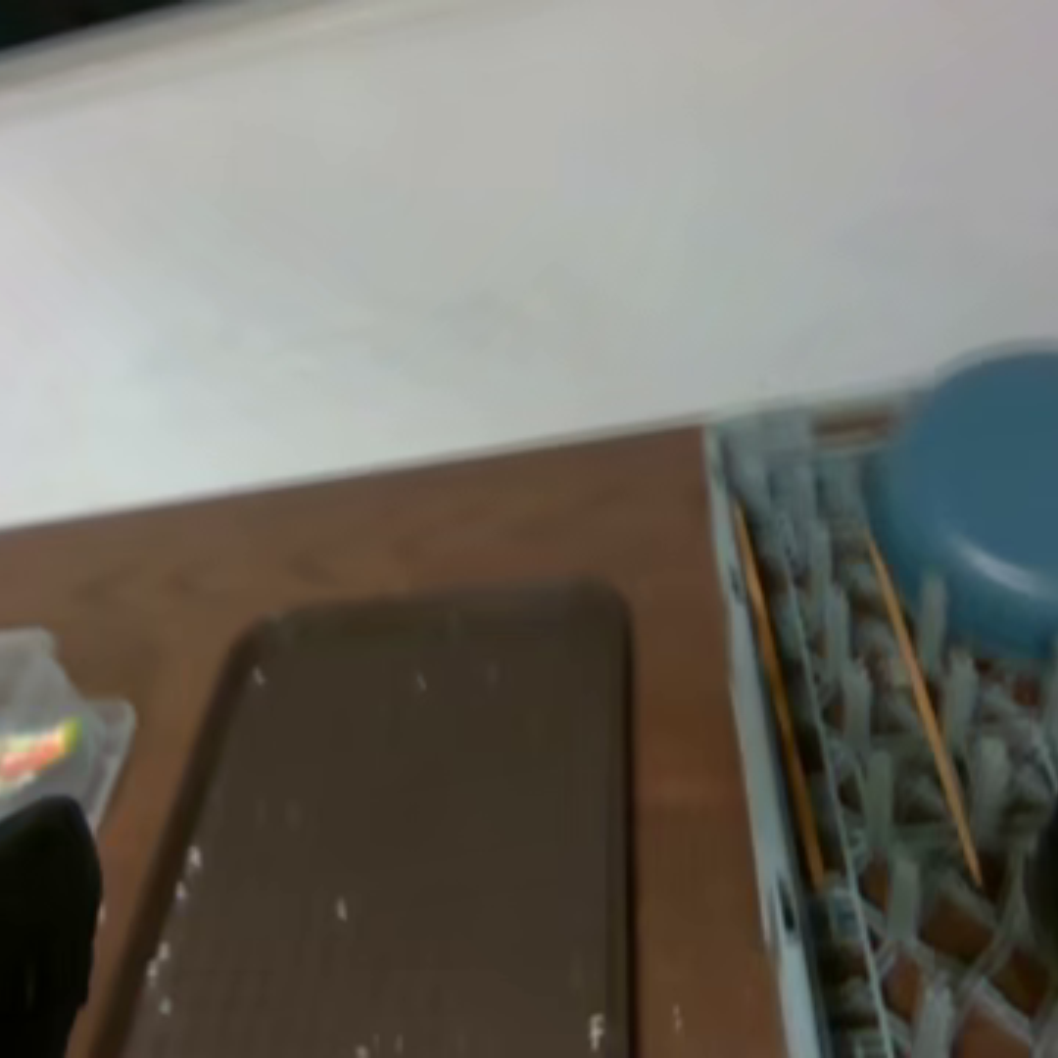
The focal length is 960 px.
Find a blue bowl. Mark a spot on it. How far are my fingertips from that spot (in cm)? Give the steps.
Where the fingertips would meet: pixel (547, 875), depth ~ 9.5 cm
Blue bowl: pixel (1050, 489), depth ~ 52.4 cm
Ahead = object depth - fingertip depth = 52.4 - 9.5 = 42.9 cm
Right of the fingertips ~ 27.7 cm
Down from the fingertips ~ -5.4 cm
Straight-line distance = sqrt(ahead**2 + right**2 + down**2) = sqrt(42.9**2 + 27.7**2 + (-5.4)**2) = 51.4 cm
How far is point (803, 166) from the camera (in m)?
0.653
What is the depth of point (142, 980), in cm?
55.7
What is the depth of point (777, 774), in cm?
46.4
